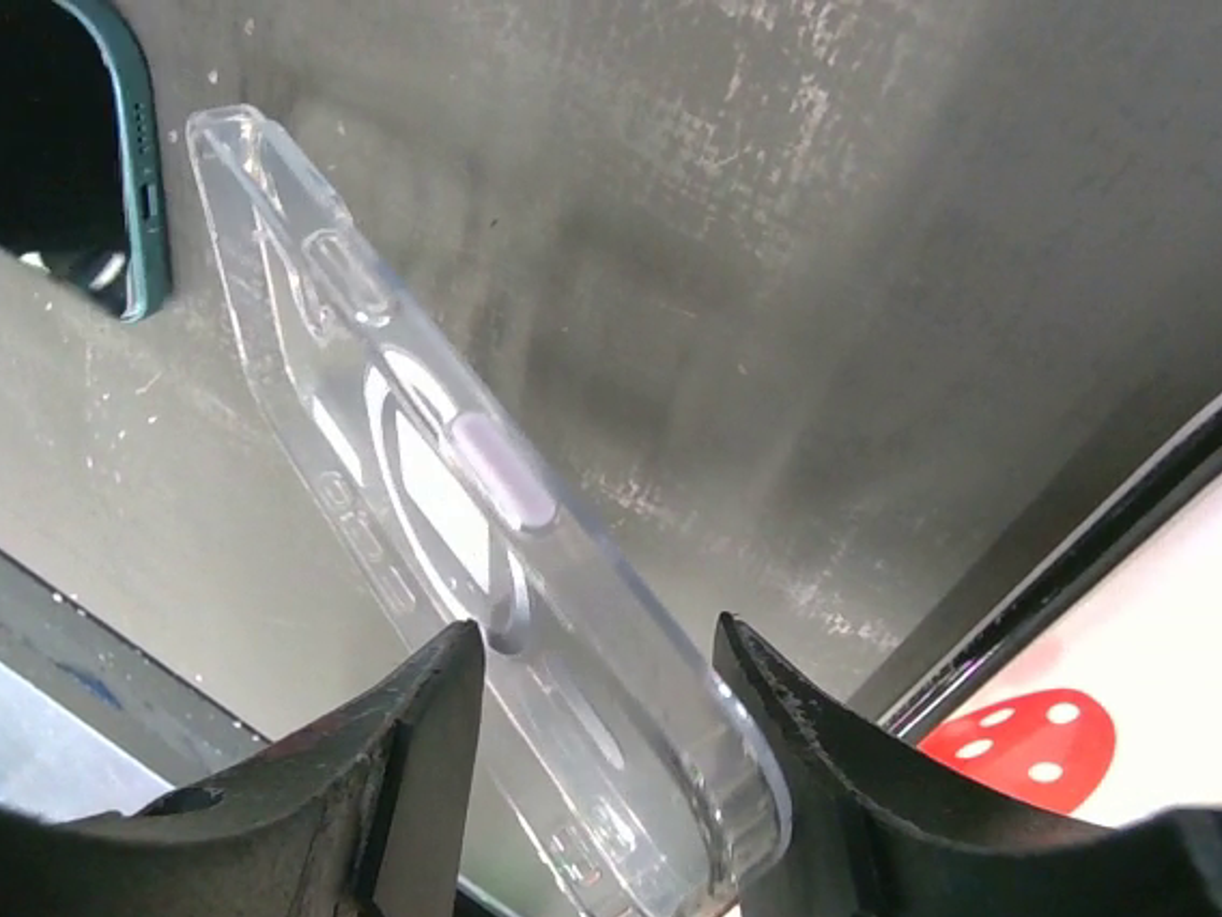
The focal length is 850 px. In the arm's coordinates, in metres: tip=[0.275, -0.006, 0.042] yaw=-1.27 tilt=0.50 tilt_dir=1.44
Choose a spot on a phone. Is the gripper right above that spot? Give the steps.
Phone: at (52, 177)
Spot straight below the gripper: (667, 540)
Offset right in the picture ≈ -0.149 m
Offset up in the picture ≈ 0.052 m
Picture right, in the arm's axes = (cos(yaw), sin(yaw)) = (cos(-1.27), sin(-1.27)) = (0.296, -0.955)
Picture up, in the arm's axes = (-sin(yaw), cos(yaw)) = (0.955, 0.296)
Move = offset right × picture right + offset up × picture up = -0.149 × (0.296, -0.955) + 0.052 × (0.955, 0.296) = (0.006, 0.158) m
Goal = tip + move = (0.275, -0.006) + (0.006, 0.158) = (0.281, 0.152) m
Length of the move = √(0.006² + 0.158²) = 0.158 m
Lined up (within 0.02 m)? 0.158 ≥ 0.02, so no
